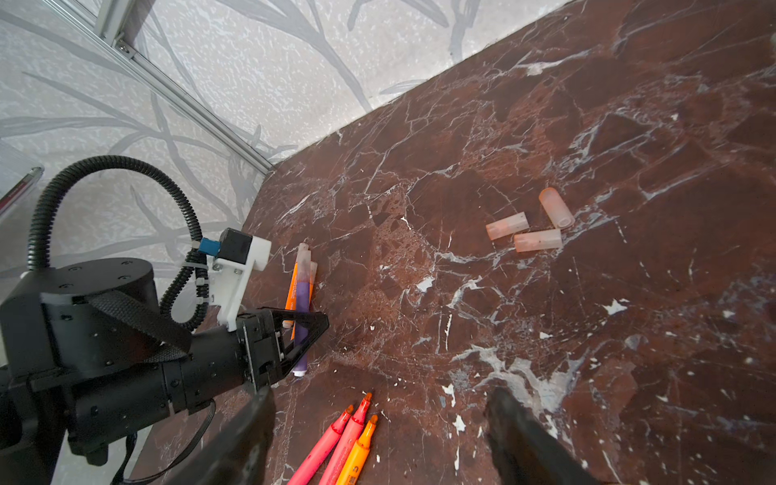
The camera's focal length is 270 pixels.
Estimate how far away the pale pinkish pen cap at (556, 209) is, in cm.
23.2
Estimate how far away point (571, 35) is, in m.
0.336
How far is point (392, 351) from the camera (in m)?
0.287
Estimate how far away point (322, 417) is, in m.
0.301
